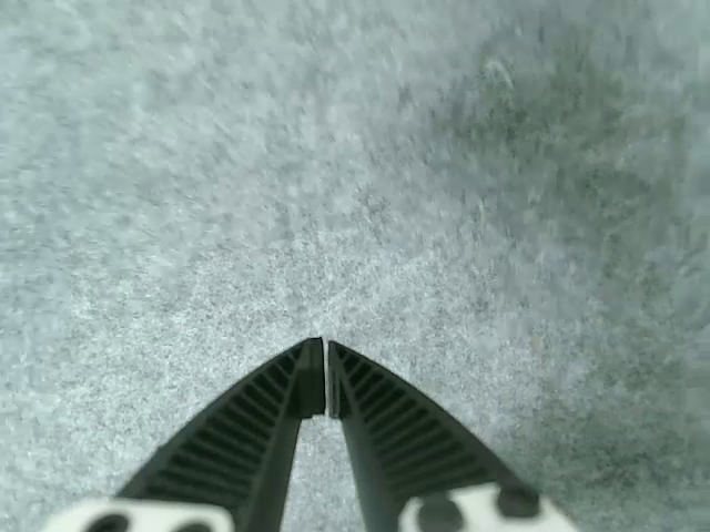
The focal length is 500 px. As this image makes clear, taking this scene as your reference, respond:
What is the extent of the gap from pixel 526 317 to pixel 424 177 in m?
0.079

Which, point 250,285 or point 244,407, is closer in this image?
point 244,407

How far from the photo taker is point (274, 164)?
0.229 metres

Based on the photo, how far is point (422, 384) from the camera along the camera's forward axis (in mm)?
237

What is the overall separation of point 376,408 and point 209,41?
0.620ft

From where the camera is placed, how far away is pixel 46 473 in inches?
10.47

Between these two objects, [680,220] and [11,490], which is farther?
[11,490]

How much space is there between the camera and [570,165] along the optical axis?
217mm

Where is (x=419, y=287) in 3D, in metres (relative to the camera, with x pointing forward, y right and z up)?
(0.231, 0.031, -0.010)

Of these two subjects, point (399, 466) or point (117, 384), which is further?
point (117, 384)

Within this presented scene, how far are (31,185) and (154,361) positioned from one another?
0.104 m

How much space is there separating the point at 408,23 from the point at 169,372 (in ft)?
0.650

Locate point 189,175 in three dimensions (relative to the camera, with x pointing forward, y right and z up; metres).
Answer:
(0.234, -0.077, 0.043)

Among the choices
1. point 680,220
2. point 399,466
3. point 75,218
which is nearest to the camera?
point 399,466

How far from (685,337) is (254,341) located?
196 mm

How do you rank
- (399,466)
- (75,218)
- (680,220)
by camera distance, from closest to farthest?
(399,466) → (680,220) → (75,218)

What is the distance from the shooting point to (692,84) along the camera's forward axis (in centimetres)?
20.7

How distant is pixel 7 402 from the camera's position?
0.861 ft

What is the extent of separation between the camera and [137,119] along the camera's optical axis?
232mm

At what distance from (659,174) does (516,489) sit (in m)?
0.187

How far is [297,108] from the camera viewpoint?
0.224m

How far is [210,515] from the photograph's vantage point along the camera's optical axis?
0.072 meters

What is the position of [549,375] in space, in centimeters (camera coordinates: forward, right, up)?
(23.1, 9.0, -5.0)
